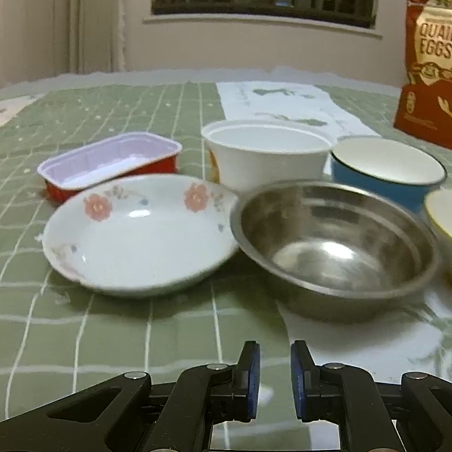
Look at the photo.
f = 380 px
Question: Determine the physical width of the steel bowl at x=337, y=252. Measure in inches. No need to be exact.
Answer: Approx. 6 inches

Question: Find the real distance, not the image one, between the steel bowl at x=337, y=252 and the white plastic bowl at x=253, y=153. Measure in inches. No need to be exact.
Answer: Approx. 5 inches

Question: Estimate how far from the lens the steel bowl at x=337, y=252 is. Measure in inches. No need to be exact.
Answer: Approx. 14 inches

Question: Tell which is farther away: the white plastic bowl at x=253, y=153 or the blue bowl at x=398, y=160.
Answer: The blue bowl

